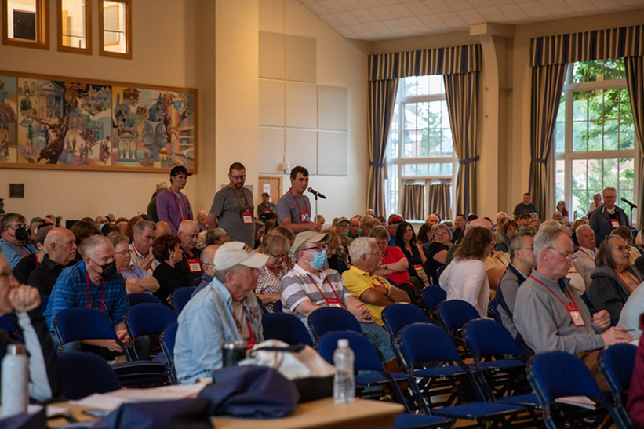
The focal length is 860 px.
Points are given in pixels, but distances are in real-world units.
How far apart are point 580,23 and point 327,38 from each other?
18.1ft

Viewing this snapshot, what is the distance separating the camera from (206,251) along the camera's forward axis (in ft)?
20.5

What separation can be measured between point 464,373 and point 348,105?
1542cm

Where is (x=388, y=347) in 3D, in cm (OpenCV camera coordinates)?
(45, 89, 577)

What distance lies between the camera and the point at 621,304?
6.02 m

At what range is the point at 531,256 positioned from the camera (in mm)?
5742

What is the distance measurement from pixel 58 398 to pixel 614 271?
4.45 meters

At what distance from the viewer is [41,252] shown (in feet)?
23.6

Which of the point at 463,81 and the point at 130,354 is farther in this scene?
the point at 463,81

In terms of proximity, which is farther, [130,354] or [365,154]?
[365,154]

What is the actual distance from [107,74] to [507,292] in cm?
1216

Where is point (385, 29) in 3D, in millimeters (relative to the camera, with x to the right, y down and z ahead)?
(1411, -4112, 19130)

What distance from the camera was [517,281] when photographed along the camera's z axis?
560 centimetres

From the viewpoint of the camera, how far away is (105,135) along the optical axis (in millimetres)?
16116

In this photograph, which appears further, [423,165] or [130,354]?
[423,165]

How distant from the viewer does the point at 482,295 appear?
22.1 feet

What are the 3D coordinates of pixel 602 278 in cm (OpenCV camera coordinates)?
(200, 46, 612)

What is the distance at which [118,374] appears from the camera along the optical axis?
5020 mm

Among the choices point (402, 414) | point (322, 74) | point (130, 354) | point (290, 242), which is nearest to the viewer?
point (402, 414)

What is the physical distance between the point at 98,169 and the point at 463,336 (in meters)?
12.1

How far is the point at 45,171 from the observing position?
15.5 m

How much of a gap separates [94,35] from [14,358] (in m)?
14.2

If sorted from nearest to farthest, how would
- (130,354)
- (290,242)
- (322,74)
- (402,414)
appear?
(402,414) < (130,354) < (290,242) < (322,74)
